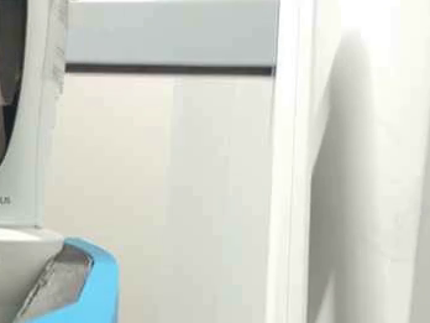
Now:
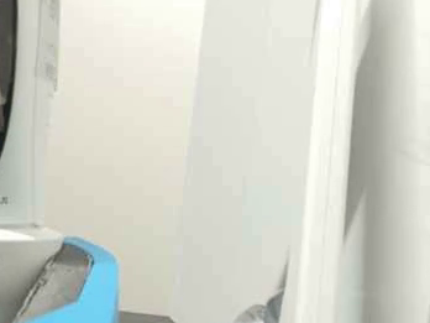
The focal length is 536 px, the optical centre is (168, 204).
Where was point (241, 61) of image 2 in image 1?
[213, 118]
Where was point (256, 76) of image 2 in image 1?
[227, 136]
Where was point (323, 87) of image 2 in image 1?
[280, 186]
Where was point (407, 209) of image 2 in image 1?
[373, 300]
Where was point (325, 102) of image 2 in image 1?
[283, 202]
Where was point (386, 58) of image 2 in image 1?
[347, 141]
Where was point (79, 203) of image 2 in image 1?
[69, 235]
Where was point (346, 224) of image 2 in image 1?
[317, 304]
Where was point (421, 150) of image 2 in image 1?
[384, 241]
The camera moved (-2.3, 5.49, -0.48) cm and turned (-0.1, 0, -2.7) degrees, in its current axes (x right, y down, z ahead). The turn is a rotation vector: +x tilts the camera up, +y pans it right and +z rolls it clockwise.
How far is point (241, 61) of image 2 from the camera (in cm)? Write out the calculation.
Match in image 1: (213, 118)
Lens distortion: small
With the camera's turn undone = (213, 118) rotated by (0.1, 0, 2.7) degrees = (217, 119)
Disparity in y = 119 - 61 = 58 px
Pixels from centre = 119 - 204 = -85 px
Depth = (focal length * move down - pixels from centre * move ahead) / disparity = (536 * 5.49 - (-85) * (-0.48)) / 58 = (2942.64 - 40.8) / 58 = 2901.84 / 58 = 50.0 cm
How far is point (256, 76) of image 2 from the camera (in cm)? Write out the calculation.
Match in image 1: (227, 136)
Lens distortion: small
With the camera's turn undone = (227, 136) rotated by (0.1, 0, 2.7) degrees = (230, 138)
Disparity in y = 138 - 76 = 62 px
Pixels from centre = 138 - 204 = -66 px
Depth = (focal length * move down - pixels from centre * move ahead) / disparity = (536 * 5.49 - (-66) * (-0.48)) / 62 = (2942.64 - 31.68) / 62 = 2910.96 / 62 = 47.0 cm
